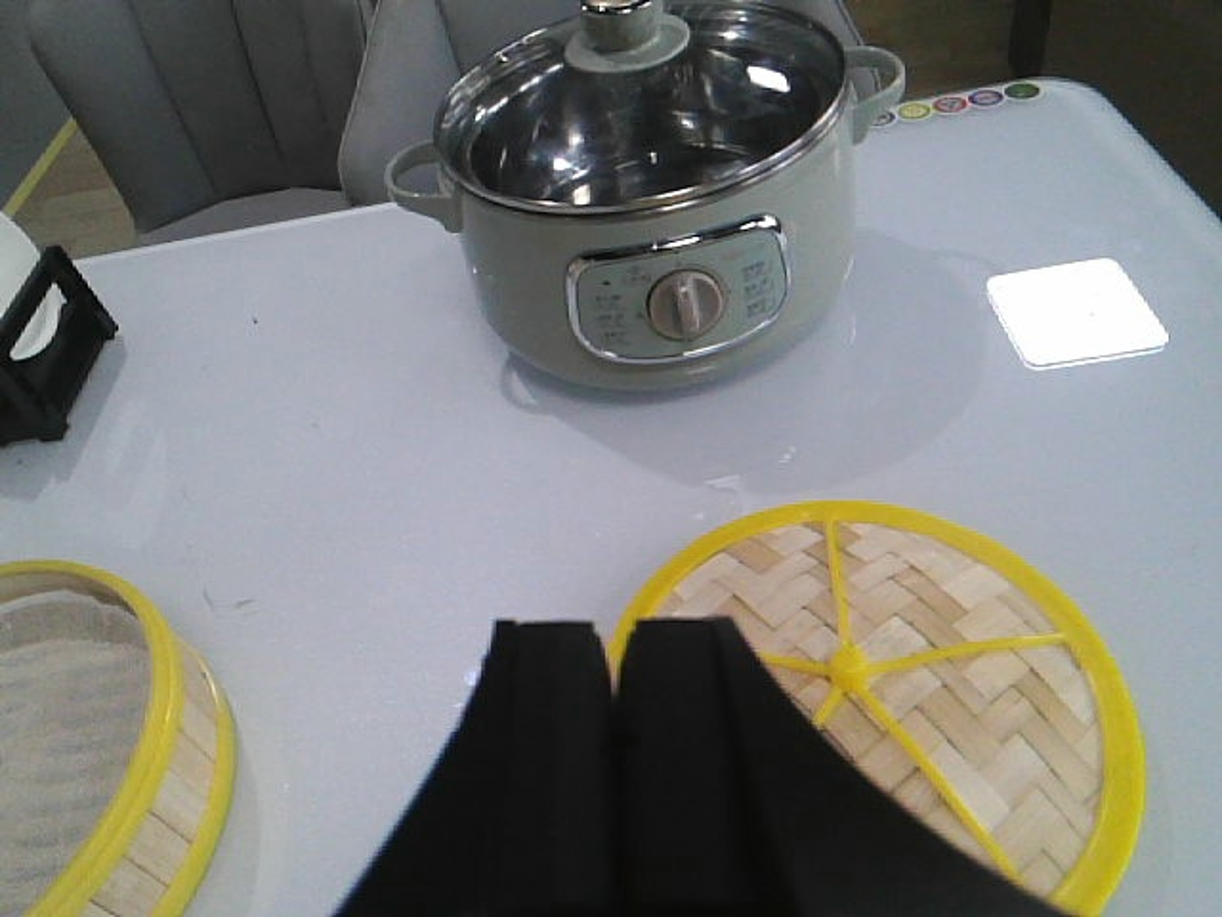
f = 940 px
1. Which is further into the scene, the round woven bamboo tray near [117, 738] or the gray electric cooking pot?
gray electric cooking pot
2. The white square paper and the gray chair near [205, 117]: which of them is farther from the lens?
gray chair
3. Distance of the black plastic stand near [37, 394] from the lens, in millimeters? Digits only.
627
